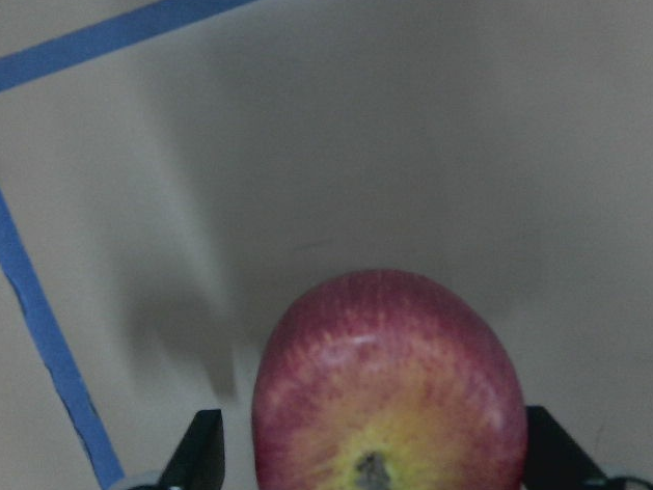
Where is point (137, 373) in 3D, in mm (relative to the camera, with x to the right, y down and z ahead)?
(-71, 48, 183)

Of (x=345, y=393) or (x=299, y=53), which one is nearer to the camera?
(x=345, y=393)

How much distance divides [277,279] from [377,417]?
7.0 centimetres

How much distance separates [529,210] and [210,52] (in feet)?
0.41

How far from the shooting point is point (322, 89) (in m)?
0.16

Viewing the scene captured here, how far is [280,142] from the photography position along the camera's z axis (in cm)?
16.7

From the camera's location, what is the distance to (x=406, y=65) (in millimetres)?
163

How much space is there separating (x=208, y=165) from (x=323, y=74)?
50mm

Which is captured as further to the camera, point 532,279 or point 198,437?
point 532,279

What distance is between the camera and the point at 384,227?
6.86 inches

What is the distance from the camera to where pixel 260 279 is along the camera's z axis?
177mm

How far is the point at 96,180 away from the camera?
16.8 centimetres

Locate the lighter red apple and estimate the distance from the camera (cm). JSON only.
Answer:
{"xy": [383, 411], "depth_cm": 12.3}

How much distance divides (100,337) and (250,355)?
5.5 cm

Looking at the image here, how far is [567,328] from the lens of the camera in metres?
0.18

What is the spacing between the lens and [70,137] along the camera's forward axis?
16.5 centimetres

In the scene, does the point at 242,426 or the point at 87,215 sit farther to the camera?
the point at 242,426

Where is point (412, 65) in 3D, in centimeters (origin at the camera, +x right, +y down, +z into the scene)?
(2.9, -6.0, 16.3)
